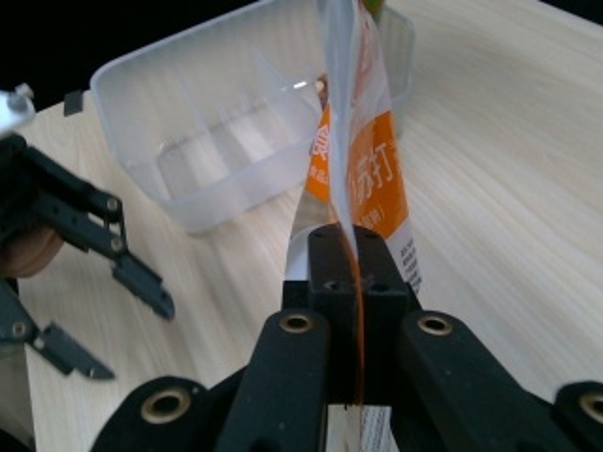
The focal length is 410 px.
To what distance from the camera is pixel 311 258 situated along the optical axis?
91 mm

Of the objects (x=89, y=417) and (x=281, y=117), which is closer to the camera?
(x=89, y=417)

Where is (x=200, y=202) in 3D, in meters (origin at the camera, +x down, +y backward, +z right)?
(-0.017, -0.300, -0.074)

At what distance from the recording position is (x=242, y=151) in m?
0.39

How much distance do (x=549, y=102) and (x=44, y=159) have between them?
39.4 cm

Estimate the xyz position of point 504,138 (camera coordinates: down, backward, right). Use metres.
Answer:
(-0.075, -0.347, 0.172)

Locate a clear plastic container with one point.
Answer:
[211,149]

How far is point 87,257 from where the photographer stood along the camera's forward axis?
0.34 metres

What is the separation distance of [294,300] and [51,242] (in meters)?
0.21

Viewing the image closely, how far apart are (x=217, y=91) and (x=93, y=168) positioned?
14.8cm

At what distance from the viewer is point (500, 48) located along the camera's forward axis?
0.42 metres

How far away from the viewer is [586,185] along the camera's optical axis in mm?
306

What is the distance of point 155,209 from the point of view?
361 mm

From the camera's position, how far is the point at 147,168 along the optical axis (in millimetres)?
364

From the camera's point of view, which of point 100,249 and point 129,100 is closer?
point 100,249

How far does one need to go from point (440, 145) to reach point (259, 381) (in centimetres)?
33.4

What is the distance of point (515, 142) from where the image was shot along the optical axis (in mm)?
342

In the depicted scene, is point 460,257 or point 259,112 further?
point 259,112
